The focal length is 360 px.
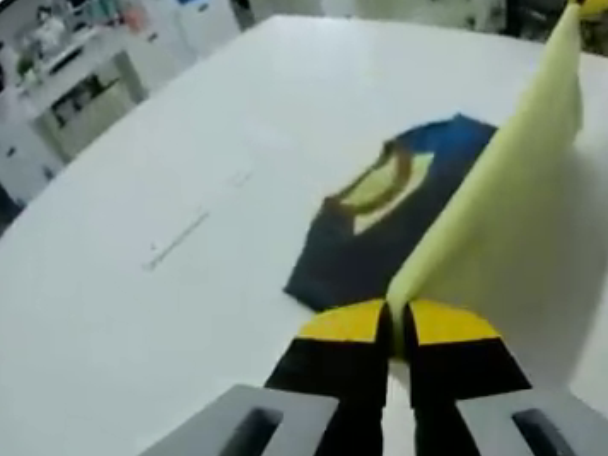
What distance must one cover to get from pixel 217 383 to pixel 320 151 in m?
0.347

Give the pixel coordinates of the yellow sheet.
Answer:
[508,209]

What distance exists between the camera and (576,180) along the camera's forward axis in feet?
1.091

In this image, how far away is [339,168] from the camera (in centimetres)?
48.7

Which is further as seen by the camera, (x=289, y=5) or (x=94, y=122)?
(x=94, y=122)

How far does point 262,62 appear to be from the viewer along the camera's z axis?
816 mm

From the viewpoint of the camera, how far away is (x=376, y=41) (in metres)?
0.704

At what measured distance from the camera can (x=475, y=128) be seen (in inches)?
16.89

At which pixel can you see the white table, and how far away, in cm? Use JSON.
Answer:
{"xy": [140, 311], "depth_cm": 45.2}

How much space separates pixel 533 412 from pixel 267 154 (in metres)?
0.540

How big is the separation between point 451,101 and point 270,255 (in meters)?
0.351

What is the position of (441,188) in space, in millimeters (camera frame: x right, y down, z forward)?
(158, -43, 396)

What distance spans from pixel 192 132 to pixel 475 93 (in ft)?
1.783

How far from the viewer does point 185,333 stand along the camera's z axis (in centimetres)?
40.7

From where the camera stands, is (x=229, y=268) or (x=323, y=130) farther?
(x=323, y=130)

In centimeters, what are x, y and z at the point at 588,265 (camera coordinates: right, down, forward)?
(27.0, 5.2, 27.4)

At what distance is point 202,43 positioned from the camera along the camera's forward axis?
2.131 meters

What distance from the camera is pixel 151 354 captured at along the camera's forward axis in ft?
1.325
